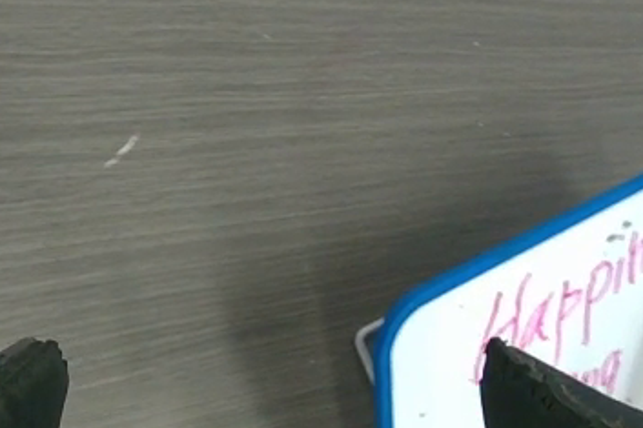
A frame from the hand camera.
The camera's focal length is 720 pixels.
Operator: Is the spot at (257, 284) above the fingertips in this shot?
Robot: Yes.
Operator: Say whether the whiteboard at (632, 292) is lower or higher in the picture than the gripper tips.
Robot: Higher.
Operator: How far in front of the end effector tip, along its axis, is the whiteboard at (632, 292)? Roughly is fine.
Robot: 12 cm.
